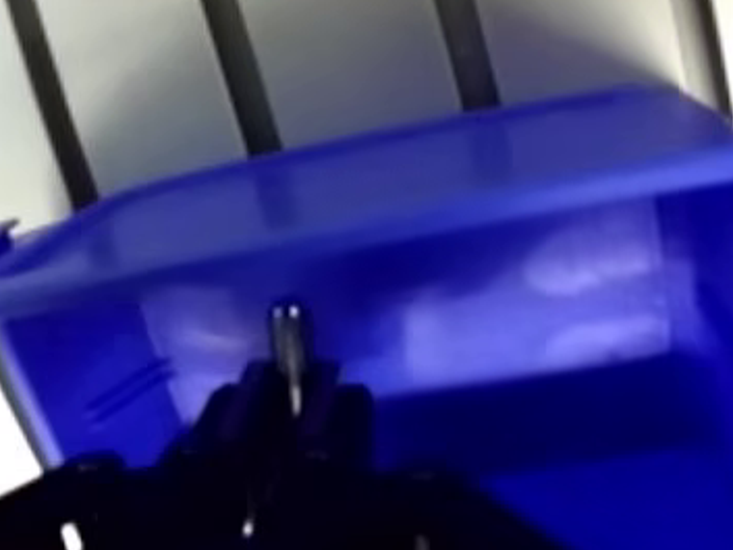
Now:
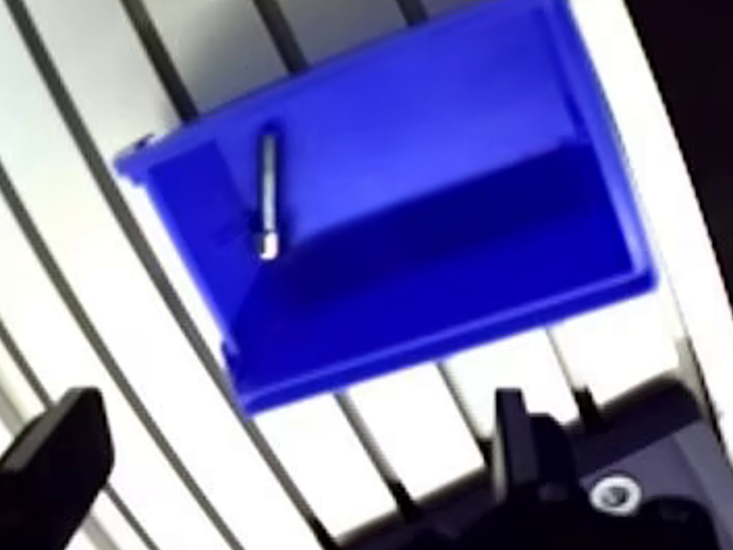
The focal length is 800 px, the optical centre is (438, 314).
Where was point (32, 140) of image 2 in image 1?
out of view
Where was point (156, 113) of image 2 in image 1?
[36, 184]
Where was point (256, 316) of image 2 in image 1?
hidden
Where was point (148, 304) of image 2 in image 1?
[10, 448]
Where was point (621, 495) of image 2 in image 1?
out of view
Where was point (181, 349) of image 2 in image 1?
hidden
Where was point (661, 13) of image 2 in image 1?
hidden
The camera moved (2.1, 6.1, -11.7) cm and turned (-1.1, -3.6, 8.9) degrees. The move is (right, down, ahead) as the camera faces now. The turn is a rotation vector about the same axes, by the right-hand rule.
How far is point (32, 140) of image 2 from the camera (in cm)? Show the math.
In image 1: out of view, so can't triangulate
Depth ≈ 31.3 cm
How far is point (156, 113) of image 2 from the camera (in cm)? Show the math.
In image 1: (36, 184)
Lens distortion: too large to triangulate
Depth ≈ 30.6 cm
